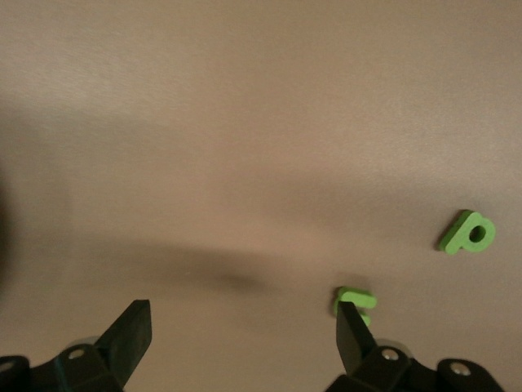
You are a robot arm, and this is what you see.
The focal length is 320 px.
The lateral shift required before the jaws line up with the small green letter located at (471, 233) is 15 centimetres right.
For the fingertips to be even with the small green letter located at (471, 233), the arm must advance 5 centimetres.
